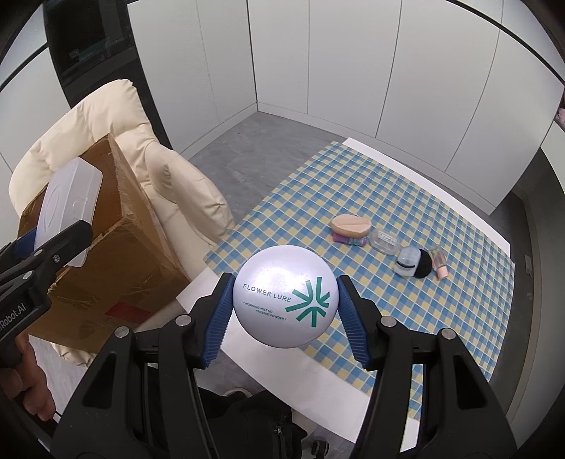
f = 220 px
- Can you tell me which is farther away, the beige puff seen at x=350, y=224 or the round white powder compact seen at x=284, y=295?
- the beige puff
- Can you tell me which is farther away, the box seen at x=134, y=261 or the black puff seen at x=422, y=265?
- the black puff
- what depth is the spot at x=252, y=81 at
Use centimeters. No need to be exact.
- 129 cm
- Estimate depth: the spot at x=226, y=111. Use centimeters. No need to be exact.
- 127 cm
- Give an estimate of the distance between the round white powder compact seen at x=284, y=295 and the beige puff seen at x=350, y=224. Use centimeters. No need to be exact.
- 26 cm
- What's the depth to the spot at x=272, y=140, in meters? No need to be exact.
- 1.28 m
